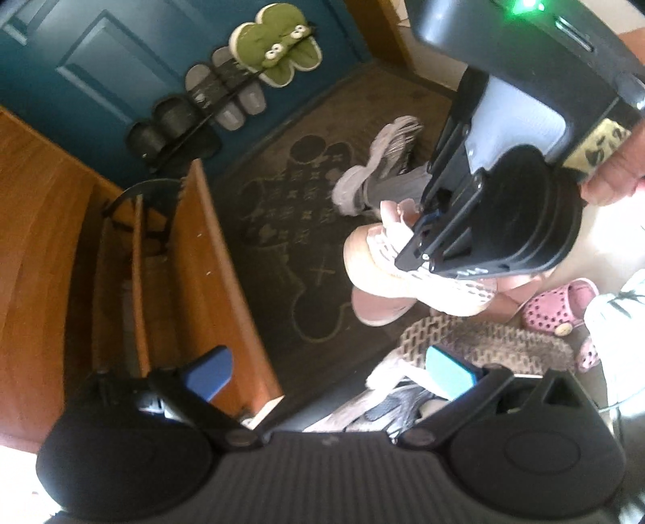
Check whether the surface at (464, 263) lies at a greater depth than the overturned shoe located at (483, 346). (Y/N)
N

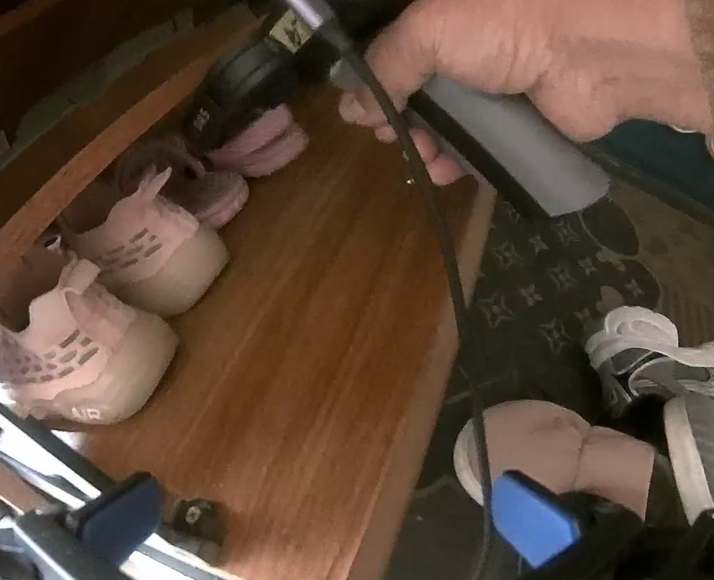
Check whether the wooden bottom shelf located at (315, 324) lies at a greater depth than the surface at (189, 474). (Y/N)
Y

